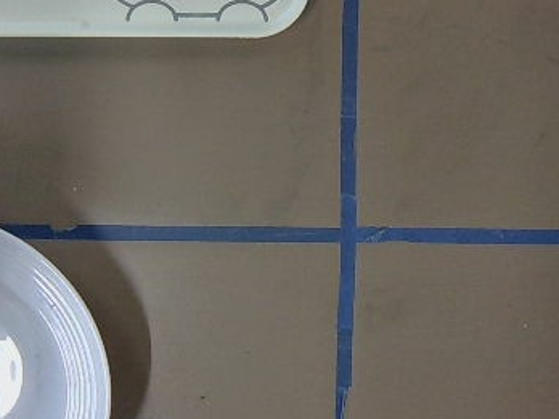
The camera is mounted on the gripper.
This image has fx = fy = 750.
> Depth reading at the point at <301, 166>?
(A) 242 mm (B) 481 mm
B
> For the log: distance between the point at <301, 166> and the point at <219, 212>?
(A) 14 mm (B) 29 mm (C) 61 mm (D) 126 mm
C
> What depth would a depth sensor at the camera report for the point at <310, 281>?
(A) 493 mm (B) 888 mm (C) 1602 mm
A
